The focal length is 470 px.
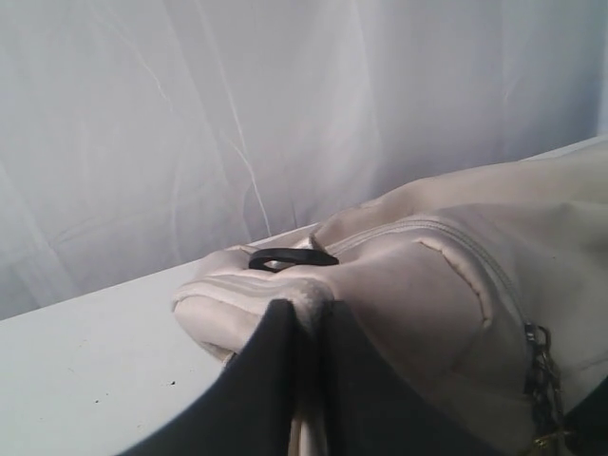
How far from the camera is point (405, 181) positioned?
0.851 meters

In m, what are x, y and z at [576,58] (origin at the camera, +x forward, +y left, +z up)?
(0.798, -0.462, 0.250)

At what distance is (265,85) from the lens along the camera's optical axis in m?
0.711

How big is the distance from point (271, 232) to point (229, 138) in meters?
0.199

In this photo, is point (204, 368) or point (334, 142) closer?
point (204, 368)

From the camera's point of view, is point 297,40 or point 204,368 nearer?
point 204,368

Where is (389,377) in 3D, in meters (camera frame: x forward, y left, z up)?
(0.081, -0.015, -0.030)

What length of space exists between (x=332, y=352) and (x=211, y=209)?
715mm

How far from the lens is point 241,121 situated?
732mm

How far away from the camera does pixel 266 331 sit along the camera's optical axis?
9.7 centimetres

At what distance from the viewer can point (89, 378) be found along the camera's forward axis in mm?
536

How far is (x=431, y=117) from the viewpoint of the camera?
792mm

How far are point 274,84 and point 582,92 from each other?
0.556m

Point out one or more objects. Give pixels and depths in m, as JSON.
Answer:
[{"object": "bench", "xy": [85, 370], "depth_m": 0.549}]

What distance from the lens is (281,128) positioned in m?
0.758

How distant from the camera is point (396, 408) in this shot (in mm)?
71

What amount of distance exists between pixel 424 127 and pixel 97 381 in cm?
61.0
